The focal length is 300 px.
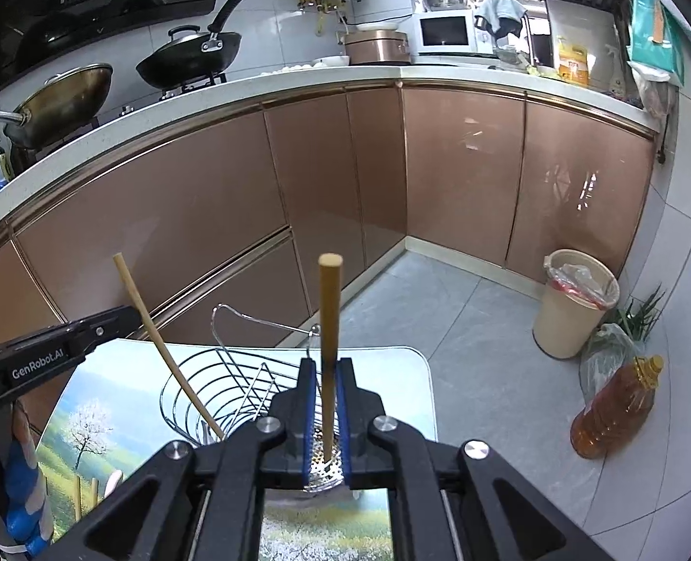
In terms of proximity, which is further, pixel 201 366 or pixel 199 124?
pixel 199 124

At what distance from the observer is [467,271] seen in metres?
1.181

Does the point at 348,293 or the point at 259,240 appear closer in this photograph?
the point at 259,240

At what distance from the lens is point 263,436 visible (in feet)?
0.226

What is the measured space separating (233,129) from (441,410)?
852 mm

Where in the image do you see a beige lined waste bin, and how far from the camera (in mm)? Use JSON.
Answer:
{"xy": [573, 309], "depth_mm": 660}

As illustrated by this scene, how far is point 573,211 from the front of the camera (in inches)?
29.03

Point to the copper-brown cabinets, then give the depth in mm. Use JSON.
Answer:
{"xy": [466, 168], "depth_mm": 932}

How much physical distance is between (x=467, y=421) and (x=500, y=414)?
101mm

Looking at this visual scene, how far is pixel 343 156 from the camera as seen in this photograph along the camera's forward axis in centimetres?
81.1

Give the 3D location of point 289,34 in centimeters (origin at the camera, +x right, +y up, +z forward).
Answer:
(-23.6, 115.1, 102.4)

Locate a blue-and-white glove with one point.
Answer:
[20,490]

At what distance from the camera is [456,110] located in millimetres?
827

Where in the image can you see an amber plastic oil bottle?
(617,412)

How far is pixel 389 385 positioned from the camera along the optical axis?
13.00 inches

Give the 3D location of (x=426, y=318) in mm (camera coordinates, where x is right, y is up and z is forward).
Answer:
(286, -133, 1021)

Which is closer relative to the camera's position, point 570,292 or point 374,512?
point 374,512

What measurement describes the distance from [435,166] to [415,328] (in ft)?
1.929

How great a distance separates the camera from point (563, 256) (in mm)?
778

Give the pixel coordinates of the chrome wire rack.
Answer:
[246, 394]

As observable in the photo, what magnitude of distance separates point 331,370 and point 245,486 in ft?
0.222

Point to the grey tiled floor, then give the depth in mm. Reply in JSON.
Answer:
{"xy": [476, 348], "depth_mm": 884}

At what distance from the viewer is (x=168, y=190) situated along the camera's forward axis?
1.542 ft
